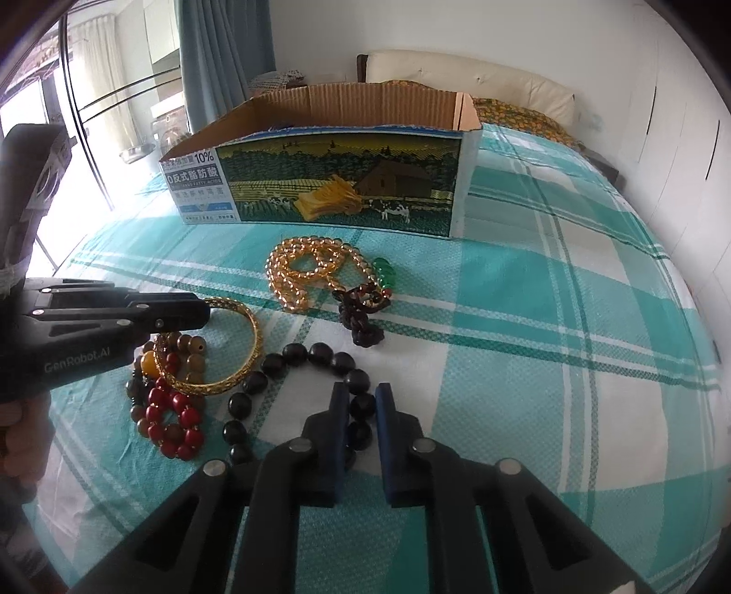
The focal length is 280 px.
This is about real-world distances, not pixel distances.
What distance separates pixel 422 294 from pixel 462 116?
23.2 cm

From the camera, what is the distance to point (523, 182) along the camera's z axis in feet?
0.895

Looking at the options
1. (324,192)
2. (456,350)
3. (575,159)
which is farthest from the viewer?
(575,159)

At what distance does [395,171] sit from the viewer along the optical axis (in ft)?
0.554

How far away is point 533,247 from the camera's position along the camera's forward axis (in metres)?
0.196

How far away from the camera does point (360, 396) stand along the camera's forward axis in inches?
4.87

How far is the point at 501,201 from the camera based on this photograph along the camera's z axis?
0.788 feet

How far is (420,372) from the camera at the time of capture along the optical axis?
0.456ft

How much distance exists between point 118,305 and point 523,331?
24.1 centimetres

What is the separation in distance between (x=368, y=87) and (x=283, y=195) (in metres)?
0.209

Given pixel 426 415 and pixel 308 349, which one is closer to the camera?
pixel 426 415

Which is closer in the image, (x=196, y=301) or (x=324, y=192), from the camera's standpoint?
(x=196, y=301)

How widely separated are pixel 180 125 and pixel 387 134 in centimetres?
255.1

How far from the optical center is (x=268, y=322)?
0.163m

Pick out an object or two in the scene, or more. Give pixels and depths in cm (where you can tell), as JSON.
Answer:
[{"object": "open printed cardboard box", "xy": [338, 182], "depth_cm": 18.6}, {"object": "gold bead necklace", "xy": [301, 269]}, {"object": "red bead bracelet", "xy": [173, 411]}, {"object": "black bead bracelet", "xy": [292, 354]}, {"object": "gold bangle", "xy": [248, 363]}]

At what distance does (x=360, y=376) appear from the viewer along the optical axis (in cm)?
13.1

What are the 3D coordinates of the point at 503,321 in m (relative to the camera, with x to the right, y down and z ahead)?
(0.086, 0.003, 0.154)

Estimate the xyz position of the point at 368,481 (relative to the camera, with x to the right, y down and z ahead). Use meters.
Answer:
(0.004, 0.072, 0.107)
